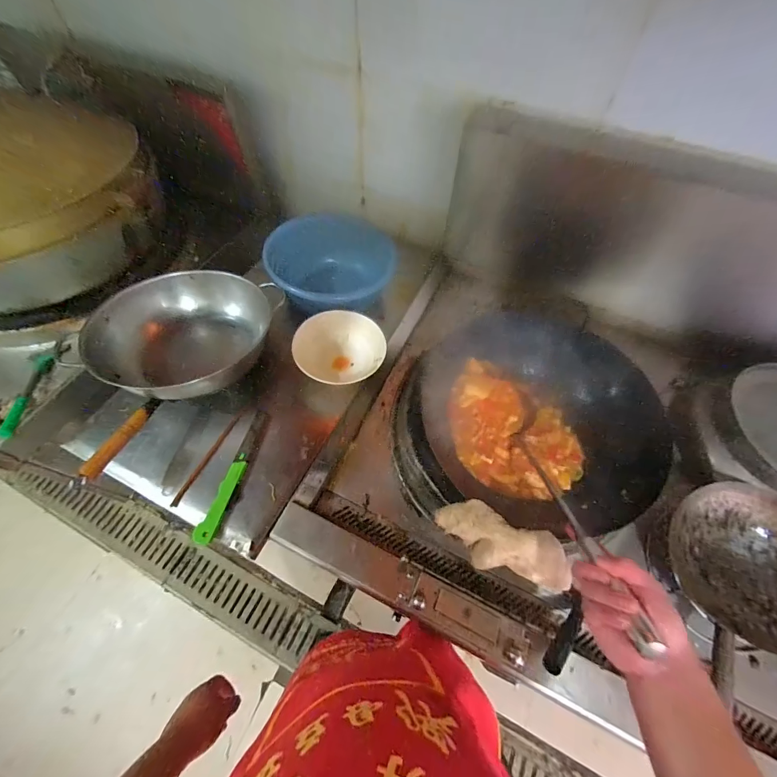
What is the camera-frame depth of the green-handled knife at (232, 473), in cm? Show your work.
Opposite edges: (268, 416), (198, 545)
True size parallel to the image plane ≈ 29.9 cm
Size in the image = √((268 − 198)² + (545 − 416)²) = 147 px
Focal length ≈ 340 px
Depth = focal length × true size / size in the image = 340 × 29.9 / 147 = 69.2 cm
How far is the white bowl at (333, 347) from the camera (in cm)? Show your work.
Opposite edges: (291, 347), (387, 347)
True size parallel to the image plane ≈ 23.8 cm
Size in the image = 387 − 291 = 96 px
Depth = focal length × true size / size in the image = 340 × 23.8 / 96 = 84.3 cm
